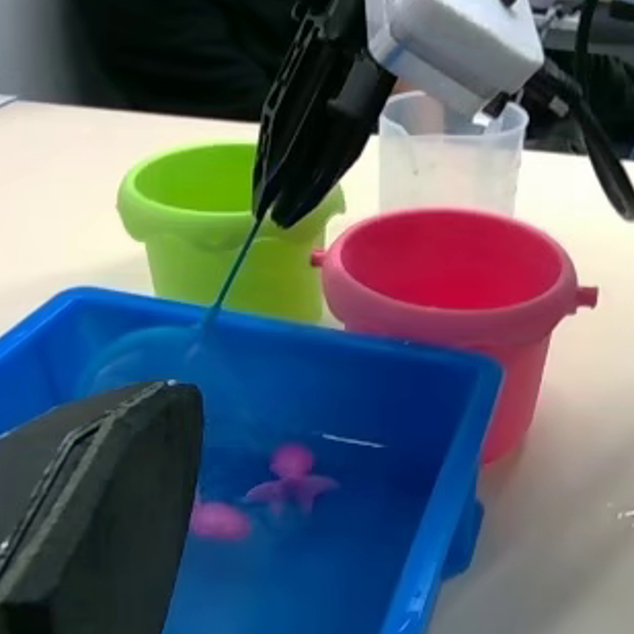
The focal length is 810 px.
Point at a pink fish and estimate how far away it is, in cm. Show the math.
Location: (300, 487)
Endpoints: (271, 467), (308, 511)
Apparent size = √((308 - 271)² + (511 - 467)²) = 57 px
True size ≈ 2.6 cm
Distance = focal length × true size / apparent size = 810 × 2.6 / 57 = 36.9 cm
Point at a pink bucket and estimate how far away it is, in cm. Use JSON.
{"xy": [454, 278], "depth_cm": 42.9}
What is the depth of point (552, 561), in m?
0.35
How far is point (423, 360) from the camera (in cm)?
32.3
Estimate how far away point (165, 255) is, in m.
0.42
